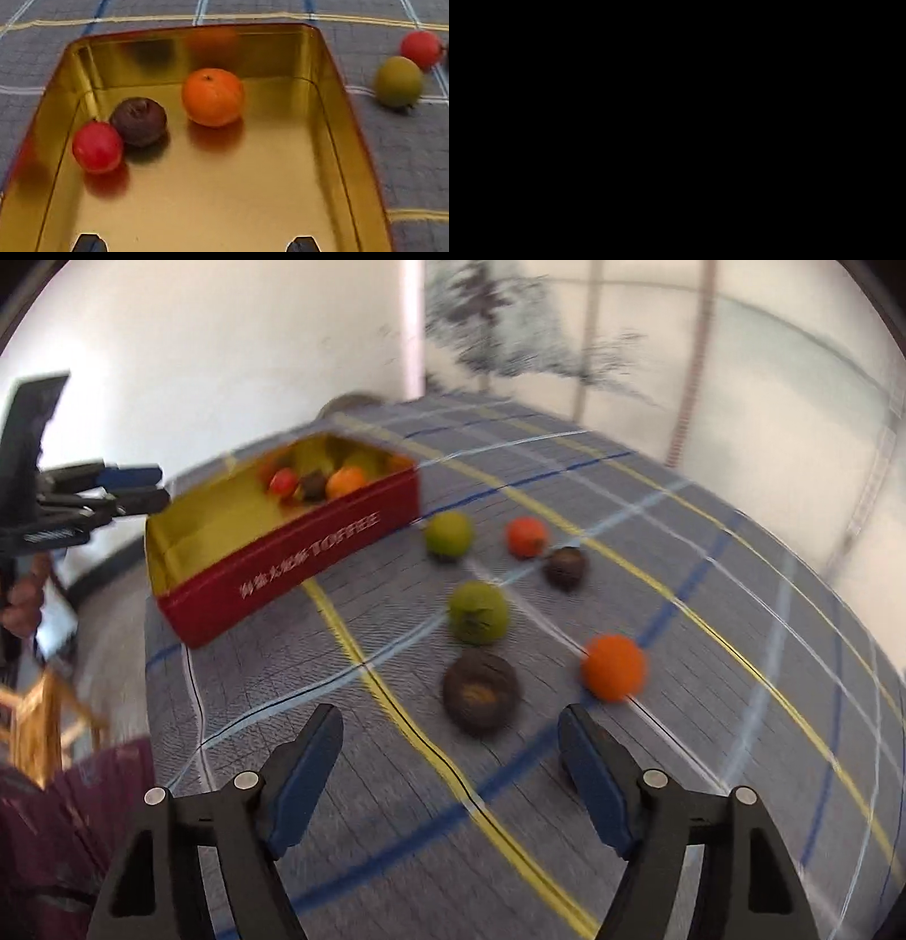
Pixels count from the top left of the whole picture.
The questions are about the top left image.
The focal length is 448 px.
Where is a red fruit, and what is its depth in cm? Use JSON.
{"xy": [96, 148], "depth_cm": 26.2}
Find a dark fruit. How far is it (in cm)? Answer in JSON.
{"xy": [140, 122], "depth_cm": 28.0}
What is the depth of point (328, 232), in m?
0.232
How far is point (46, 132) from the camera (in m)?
0.261
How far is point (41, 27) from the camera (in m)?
0.429
